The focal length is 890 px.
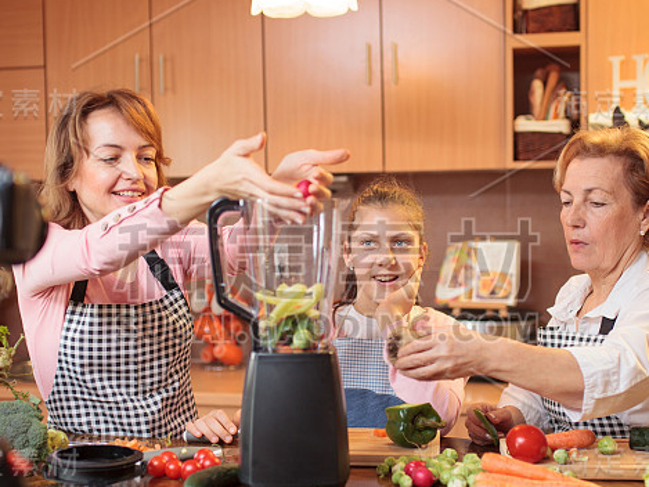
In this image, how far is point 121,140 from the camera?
5.77 ft

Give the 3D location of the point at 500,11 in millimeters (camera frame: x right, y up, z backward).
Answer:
(632, 832, -3250)

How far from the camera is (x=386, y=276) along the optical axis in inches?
80.6

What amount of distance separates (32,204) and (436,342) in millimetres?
661

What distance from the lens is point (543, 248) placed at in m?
3.56

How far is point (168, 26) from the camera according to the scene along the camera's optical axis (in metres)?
3.47

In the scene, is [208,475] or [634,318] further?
[634,318]

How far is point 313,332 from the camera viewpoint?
1.18 meters

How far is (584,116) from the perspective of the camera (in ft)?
10.4

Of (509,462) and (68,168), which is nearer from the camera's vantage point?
(509,462)

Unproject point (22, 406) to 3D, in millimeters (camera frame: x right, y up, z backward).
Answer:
(-473, -255, -1389)

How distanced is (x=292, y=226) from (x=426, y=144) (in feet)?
7.16

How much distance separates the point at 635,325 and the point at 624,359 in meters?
0.13

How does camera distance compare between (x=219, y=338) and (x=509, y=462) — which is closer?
(x=509, y=462)

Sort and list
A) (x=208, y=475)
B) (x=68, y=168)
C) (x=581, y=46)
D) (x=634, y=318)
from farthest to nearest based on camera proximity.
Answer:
(x=581, y=46) → (x=68, y=168) → (x=634, y=318) → (x=208, y=475)

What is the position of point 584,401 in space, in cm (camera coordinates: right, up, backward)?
(39, -24, -134)

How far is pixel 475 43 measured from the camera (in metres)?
3.26

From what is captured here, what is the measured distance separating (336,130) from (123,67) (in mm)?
879

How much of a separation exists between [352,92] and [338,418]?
2.34 metres

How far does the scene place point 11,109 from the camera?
3568 mm

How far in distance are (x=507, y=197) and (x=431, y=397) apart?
1.79 meters

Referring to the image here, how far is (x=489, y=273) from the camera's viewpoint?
11.0 feet

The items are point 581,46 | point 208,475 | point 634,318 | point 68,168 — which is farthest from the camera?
point 581,46
